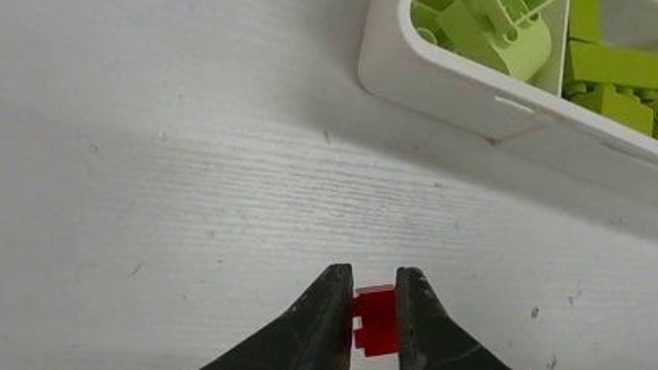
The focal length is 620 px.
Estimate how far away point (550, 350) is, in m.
0.302
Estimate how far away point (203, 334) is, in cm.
22.8
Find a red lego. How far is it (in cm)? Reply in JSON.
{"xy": [374, 307], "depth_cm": 14.3}
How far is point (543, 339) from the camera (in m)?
0.301
